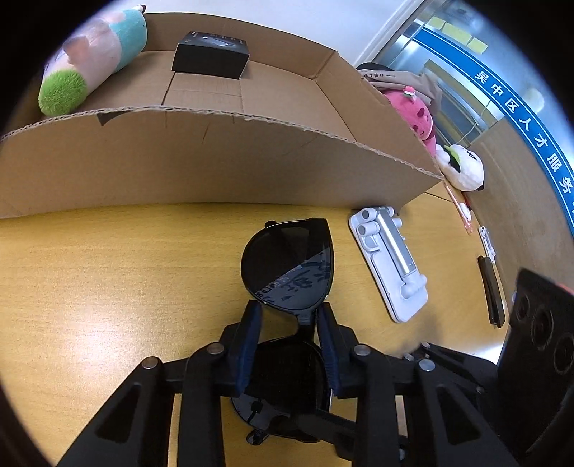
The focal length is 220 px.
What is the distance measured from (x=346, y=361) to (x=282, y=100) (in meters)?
0.302

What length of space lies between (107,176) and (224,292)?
95 millimetres

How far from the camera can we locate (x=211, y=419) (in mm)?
45

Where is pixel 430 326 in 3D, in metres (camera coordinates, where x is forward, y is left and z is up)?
(0.193, -0.154, -0.085)

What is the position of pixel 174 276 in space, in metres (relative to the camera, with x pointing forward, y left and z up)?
(0.116, 0.066, -0.016)

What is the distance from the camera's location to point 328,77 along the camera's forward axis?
0.317m

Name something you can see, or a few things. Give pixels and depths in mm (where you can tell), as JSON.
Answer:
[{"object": "cardboard box", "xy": [215, 162], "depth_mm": 99}, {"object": "black carton", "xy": [210, 54]}, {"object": "yellow table", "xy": [108, 273], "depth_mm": 96}, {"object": "plush toy", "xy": [93, 58]}, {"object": "sunglasses", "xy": [287, 273], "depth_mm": 118}, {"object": "pink plush", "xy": [418, 115], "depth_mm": 364}]

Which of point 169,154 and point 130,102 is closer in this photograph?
point 169,154

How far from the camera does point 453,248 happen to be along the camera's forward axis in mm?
305

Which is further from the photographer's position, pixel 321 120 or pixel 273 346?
pixel 321 120

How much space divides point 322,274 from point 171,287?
85 mm

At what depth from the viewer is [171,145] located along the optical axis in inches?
3.07

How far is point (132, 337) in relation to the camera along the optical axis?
90 millimetres

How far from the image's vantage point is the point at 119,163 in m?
0.075

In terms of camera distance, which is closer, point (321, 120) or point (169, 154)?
point (169, 154)

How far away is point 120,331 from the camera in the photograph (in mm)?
88

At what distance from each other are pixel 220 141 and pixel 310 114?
0.752ft

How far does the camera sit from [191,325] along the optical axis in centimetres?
10.9
